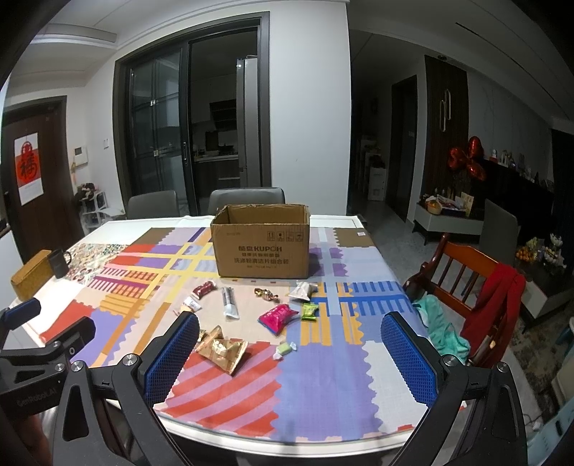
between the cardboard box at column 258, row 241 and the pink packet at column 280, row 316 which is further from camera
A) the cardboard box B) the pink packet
A

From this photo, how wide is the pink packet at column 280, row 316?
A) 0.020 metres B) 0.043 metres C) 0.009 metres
B

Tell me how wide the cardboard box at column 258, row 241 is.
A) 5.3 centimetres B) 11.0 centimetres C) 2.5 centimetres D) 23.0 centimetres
D

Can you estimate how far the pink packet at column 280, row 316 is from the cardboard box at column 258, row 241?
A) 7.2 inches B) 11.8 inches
A

